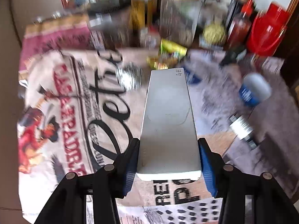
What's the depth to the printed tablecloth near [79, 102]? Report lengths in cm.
23.2
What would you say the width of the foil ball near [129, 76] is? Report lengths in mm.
47
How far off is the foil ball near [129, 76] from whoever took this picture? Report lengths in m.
0.225
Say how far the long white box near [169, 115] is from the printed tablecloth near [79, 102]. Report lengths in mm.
212
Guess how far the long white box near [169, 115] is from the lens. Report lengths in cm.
11.9
